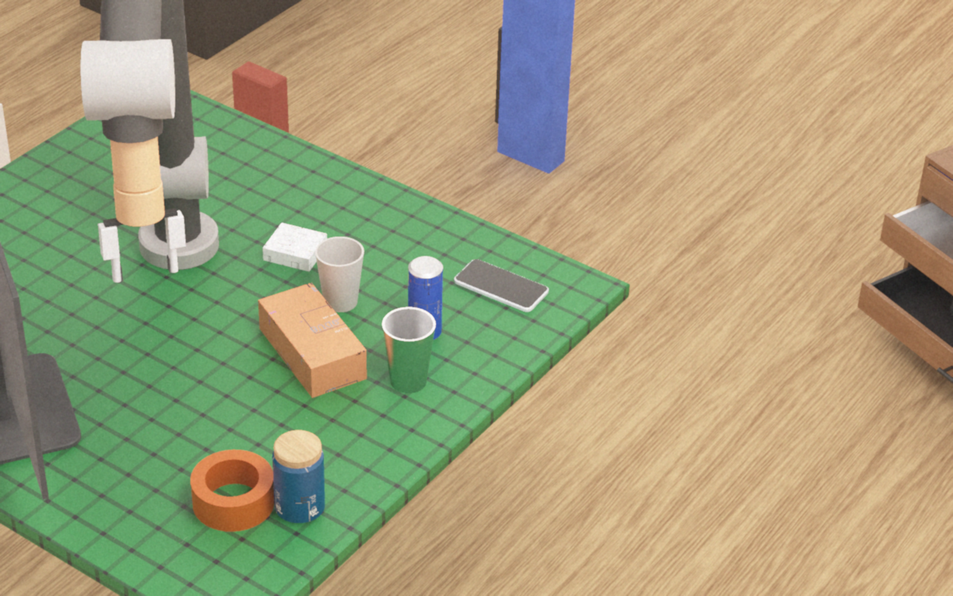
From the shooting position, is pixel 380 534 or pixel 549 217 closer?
pixel 380 534

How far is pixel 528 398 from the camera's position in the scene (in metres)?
4.33

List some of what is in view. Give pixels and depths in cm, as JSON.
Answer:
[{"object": "cup", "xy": [339, 271], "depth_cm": 311.0}, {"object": "can", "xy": [426, 288], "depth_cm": 305.1}]

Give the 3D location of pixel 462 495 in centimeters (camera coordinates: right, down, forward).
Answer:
(-2.8, 40.5, 408.9)

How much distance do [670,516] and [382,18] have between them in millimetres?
2050

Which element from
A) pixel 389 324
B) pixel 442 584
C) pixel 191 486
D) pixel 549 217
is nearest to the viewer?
pixel 191 486

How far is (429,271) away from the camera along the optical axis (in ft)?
9.99

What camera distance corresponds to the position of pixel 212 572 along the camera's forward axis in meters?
2.73

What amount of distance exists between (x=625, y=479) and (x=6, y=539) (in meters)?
1.26

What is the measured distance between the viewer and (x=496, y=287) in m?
3.22

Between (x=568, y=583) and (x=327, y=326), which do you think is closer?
(x=327, y=326)

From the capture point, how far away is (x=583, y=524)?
13.231ft

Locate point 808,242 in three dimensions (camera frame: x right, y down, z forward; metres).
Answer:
(0.798, -0.133, 4.799)

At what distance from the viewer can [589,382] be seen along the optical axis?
4.38 metres

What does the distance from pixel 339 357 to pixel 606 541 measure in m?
1.17

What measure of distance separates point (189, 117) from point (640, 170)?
209.0cm

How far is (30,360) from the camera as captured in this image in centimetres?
304.7

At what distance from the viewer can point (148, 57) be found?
246.1 centimetres
